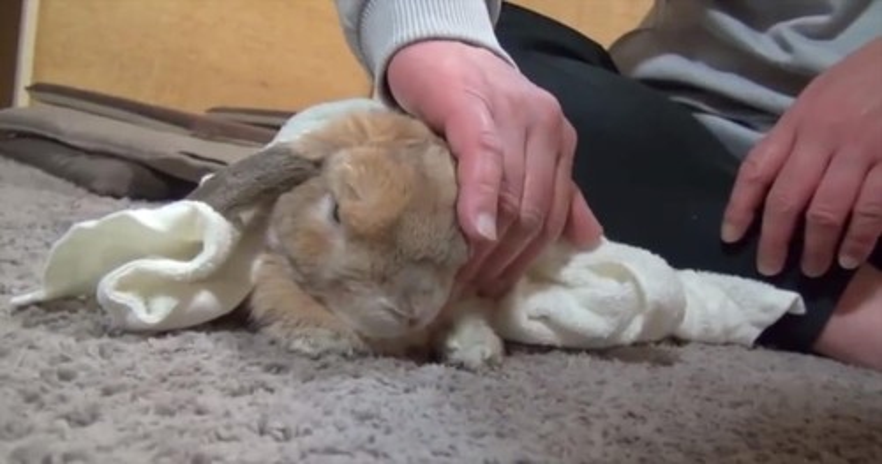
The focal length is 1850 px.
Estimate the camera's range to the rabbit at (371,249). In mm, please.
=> The rabbit at (371,249) sits about 951 millimeters away.
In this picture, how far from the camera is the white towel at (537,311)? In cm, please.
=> The camera is 105.4 centimeters from the white towel at (537,311).
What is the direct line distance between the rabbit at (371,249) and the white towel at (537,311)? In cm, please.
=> 14.1 centimeters
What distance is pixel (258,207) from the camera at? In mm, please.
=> The camera is 1016 millimeters from pixel (258,207).
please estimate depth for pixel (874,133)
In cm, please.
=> I'd say 118.3 centimeters.
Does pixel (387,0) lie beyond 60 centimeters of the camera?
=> yes
